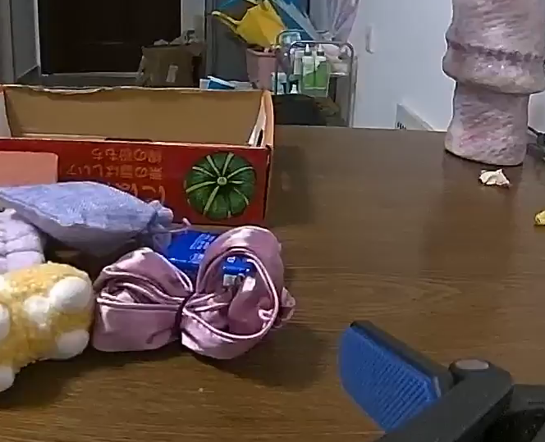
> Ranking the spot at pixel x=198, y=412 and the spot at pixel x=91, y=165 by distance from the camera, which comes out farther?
spot at pixel x=91, y=165
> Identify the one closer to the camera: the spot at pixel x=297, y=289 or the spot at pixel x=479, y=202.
spot at pixel x=297, y=289
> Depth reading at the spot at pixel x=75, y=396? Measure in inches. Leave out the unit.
11.8
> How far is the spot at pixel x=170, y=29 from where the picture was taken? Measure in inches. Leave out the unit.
186.1
